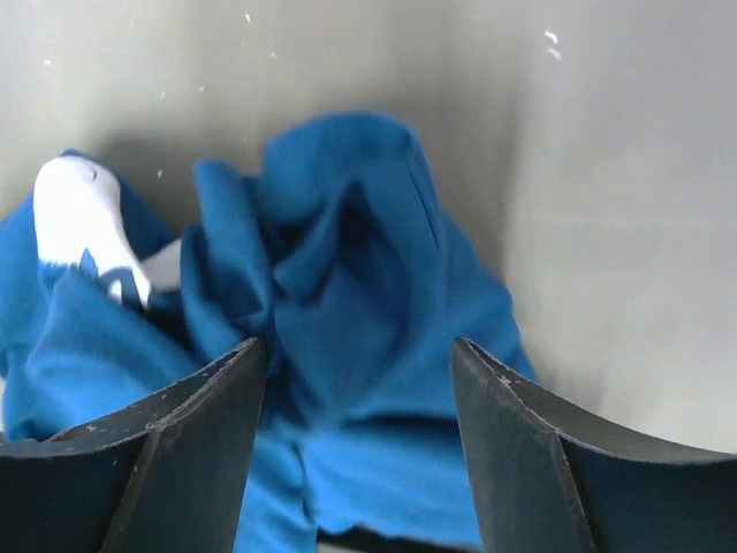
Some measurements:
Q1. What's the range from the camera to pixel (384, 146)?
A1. Looks like 15.1 centimetres.

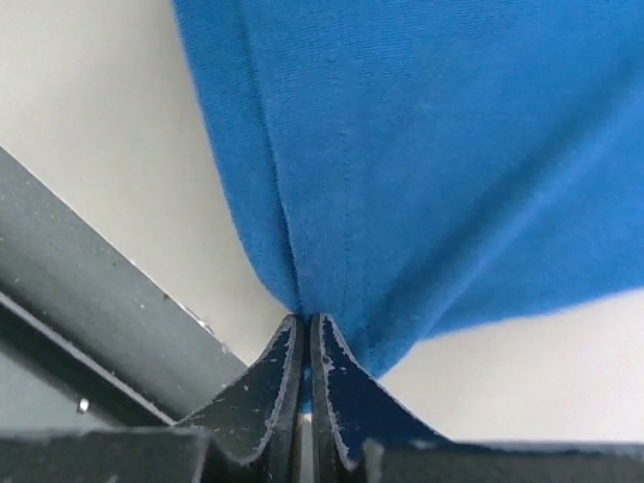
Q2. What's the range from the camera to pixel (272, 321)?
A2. Looks like 16.4 centimetres.

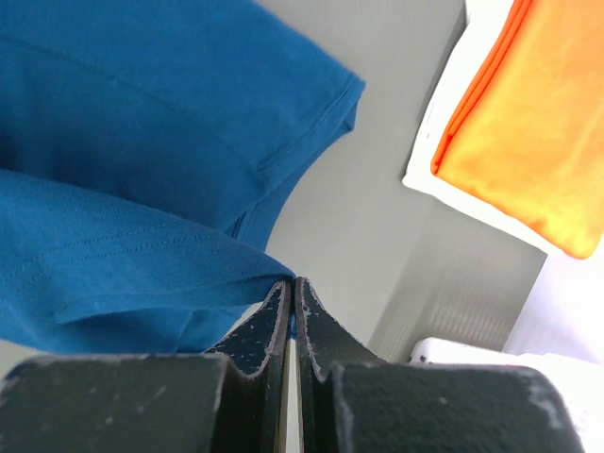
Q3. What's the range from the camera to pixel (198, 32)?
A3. Looks like 21.5 centimetres.

